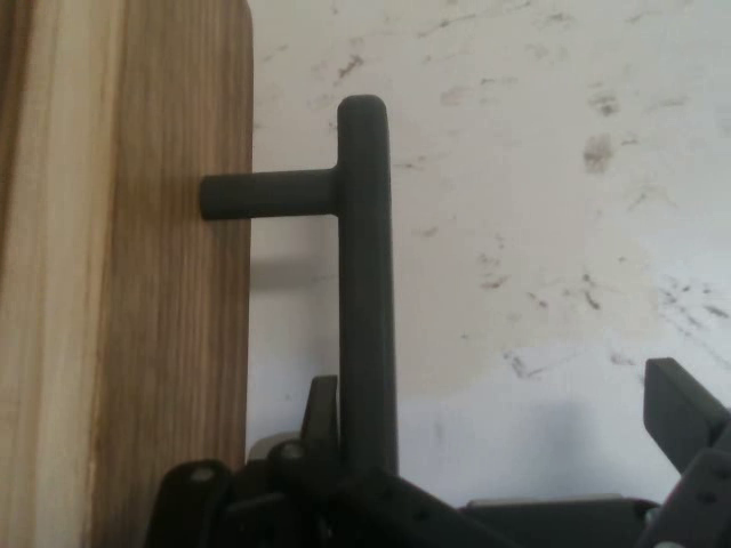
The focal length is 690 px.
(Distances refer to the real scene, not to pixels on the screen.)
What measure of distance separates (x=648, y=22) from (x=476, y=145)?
3.23 inches

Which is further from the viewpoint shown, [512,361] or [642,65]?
[642,65]

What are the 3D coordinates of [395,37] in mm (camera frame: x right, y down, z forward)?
(12, -97, 284)

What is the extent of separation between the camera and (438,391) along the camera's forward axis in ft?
0.811

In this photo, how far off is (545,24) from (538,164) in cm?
5.9

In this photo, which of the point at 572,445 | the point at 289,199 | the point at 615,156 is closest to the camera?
the point at 289,199

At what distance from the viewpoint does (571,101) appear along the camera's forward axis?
10.51 inches

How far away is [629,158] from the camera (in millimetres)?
259

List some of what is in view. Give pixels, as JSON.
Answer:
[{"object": "handle", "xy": [366, 287]}]

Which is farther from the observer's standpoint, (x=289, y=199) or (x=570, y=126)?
(x=570, y=126)

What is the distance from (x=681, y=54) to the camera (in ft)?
0.872

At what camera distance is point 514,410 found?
0.242m

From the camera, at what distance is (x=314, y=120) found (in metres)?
0.280

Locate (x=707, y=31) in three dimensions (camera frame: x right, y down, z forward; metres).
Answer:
(0.131, -0.093, 0.267)

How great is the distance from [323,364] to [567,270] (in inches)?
3.75

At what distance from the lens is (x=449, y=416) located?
0.803ft

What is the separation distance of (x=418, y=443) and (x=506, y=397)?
1.37 inches

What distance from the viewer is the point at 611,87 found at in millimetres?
266
